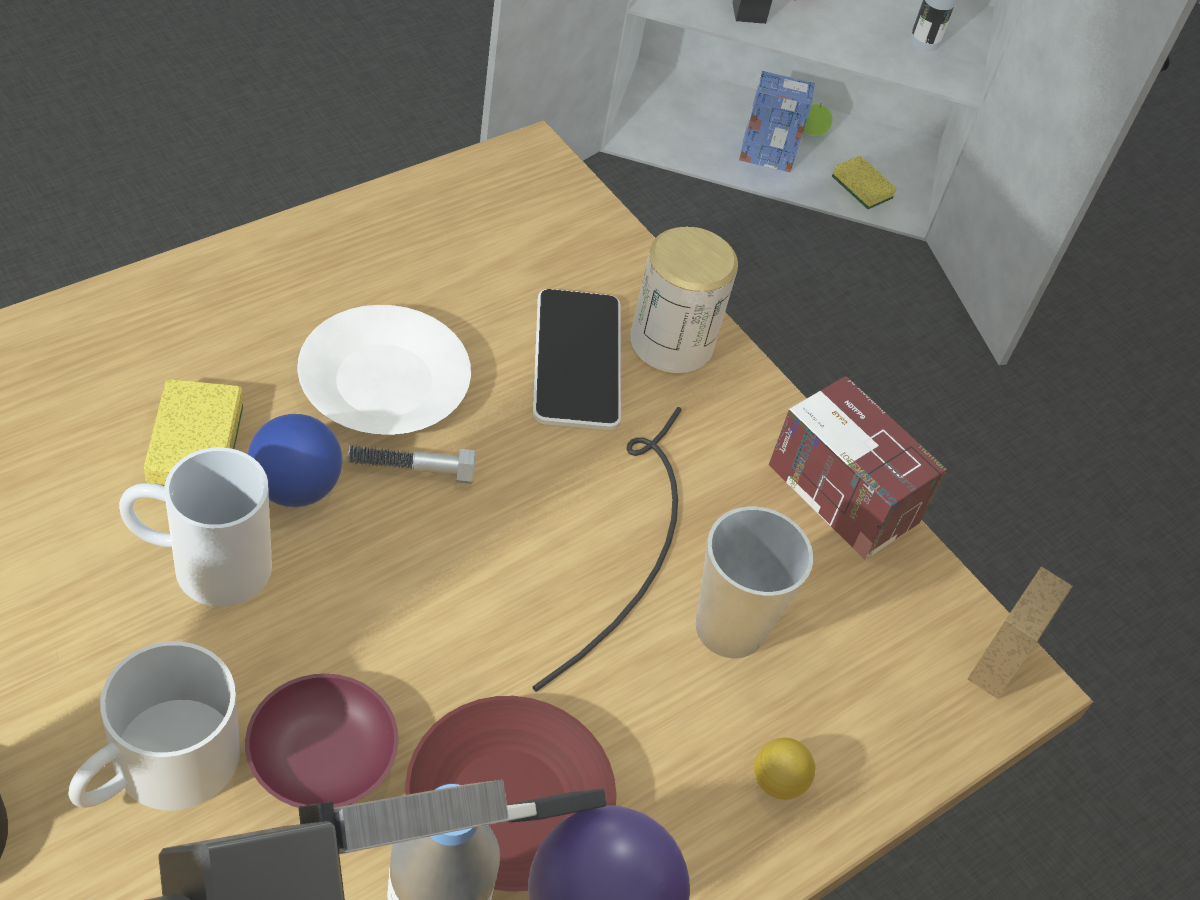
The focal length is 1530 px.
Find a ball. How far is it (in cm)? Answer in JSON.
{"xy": [784, 768], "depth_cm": 104.9}
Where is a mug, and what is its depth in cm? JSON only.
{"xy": [207, 549], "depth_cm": 105.4}
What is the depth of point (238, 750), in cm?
102.9
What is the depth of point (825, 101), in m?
2.865
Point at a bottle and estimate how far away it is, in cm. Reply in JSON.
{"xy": [445, 866], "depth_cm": 83.9}
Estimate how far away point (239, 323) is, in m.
1.282
